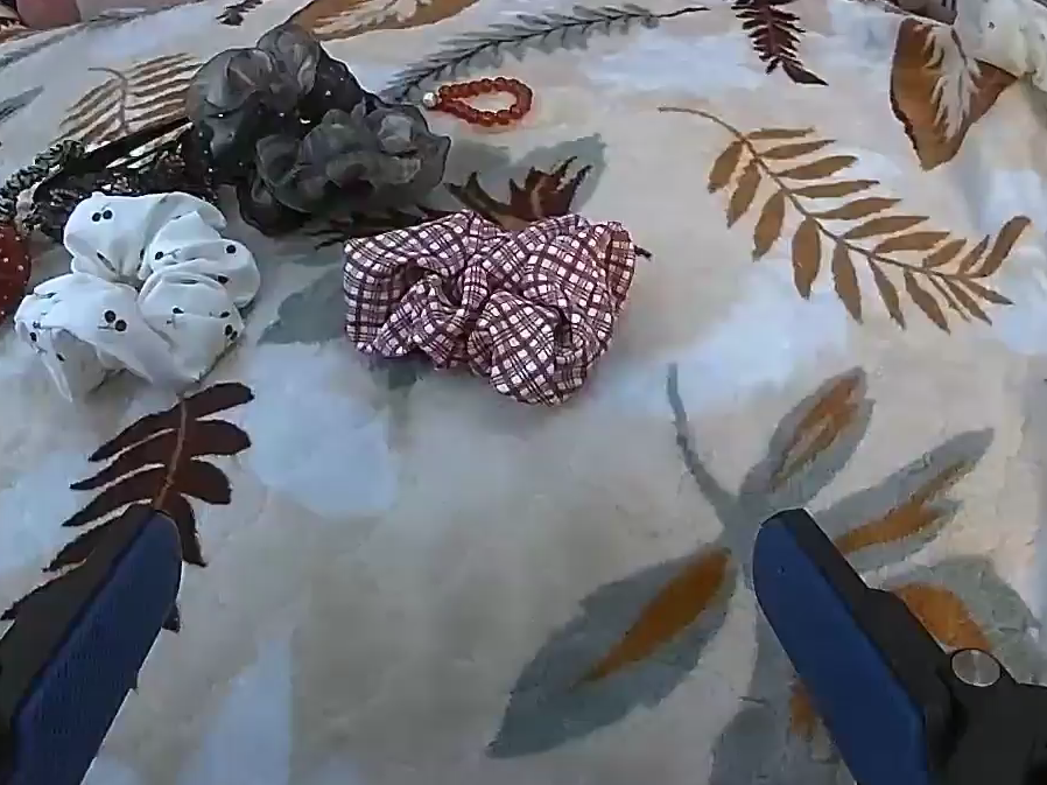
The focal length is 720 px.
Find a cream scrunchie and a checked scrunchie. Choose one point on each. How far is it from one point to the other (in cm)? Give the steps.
Cream scrunchie: pixel (1028, 51), depth ≈ 27.5 cm
Checked scrunchie: pixel (492, 302), depth ≈ 21.0 cm
Difference in the image plane ≈ 32.0 cm
Depth difference = 27.5 − 21.0 = 6.5 cm
Total distance = √(difference in the image plane² + depth difference²) = √(32.0² + 6.5²) = 32.7 cm
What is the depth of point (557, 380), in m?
0.203
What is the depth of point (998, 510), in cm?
16.1
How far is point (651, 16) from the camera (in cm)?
44.6
